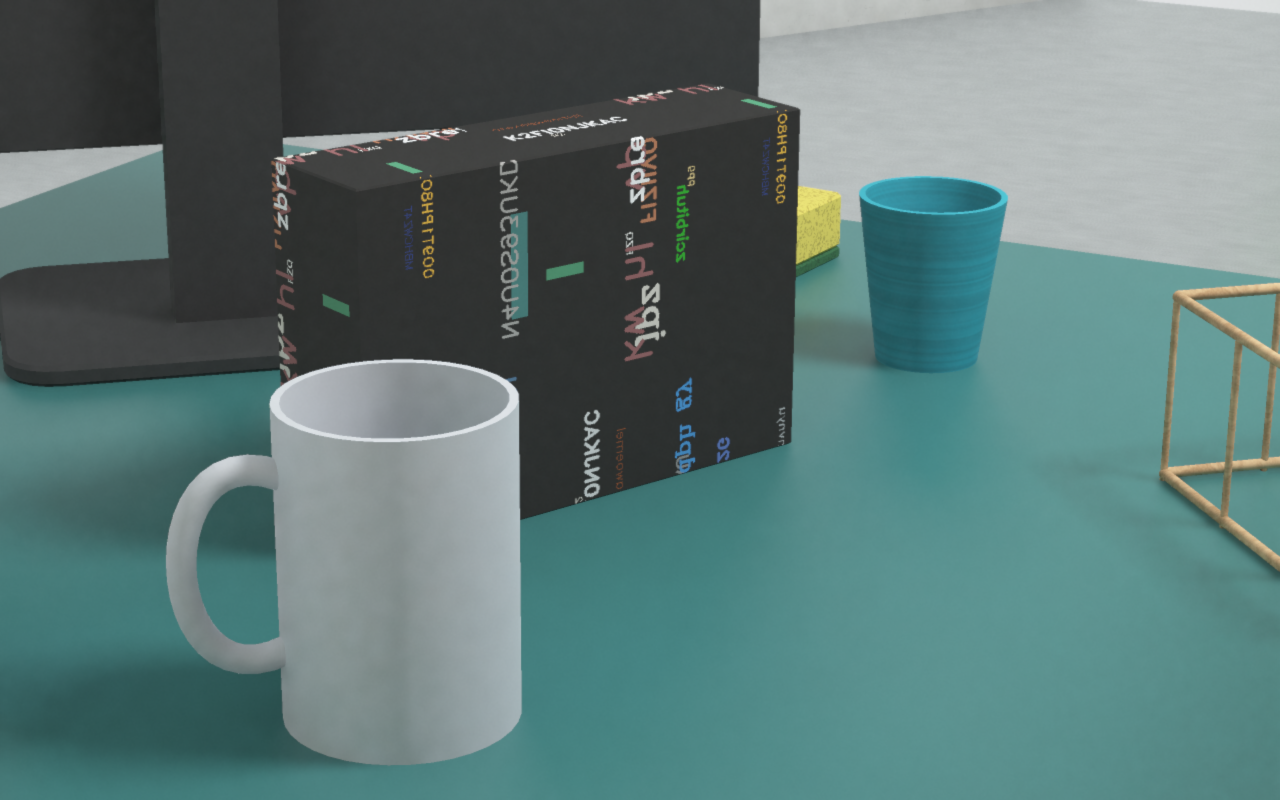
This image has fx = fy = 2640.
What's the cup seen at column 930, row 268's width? 5.9cm.
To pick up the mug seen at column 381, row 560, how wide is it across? 11.4cm.
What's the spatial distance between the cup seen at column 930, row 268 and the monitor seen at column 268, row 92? 32.3cm.
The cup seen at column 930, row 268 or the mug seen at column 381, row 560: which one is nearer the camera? The mug.
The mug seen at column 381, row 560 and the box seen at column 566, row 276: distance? 23.5cm.
